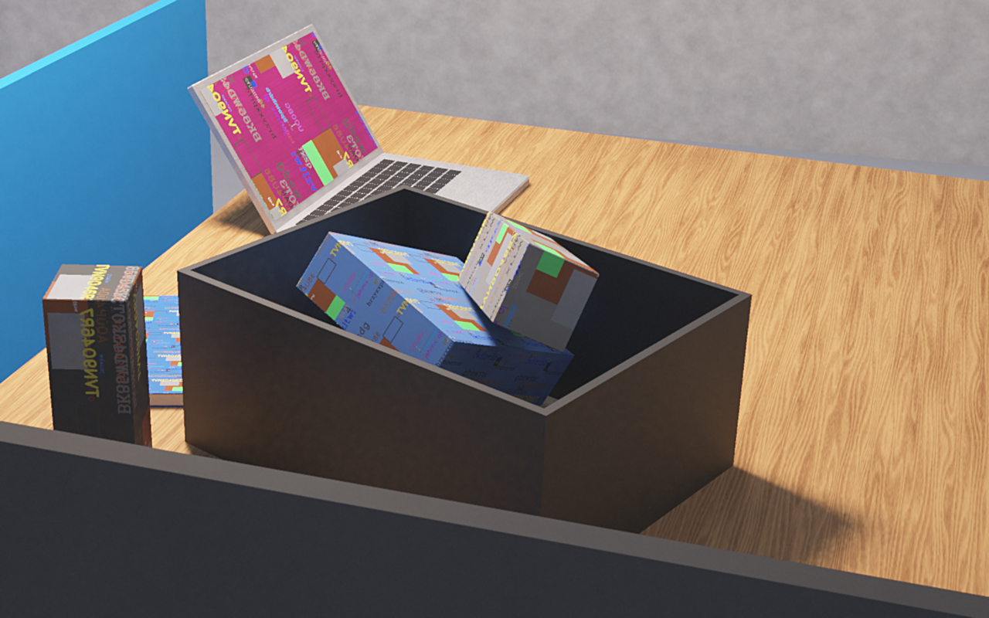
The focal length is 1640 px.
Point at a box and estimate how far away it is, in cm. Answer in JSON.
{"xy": [426, 314], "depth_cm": 137.2}
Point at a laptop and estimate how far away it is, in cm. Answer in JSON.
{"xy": [319, 140], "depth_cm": 209.2}
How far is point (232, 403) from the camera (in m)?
1.44
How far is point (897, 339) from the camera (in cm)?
175.5
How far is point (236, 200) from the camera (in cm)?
206.3
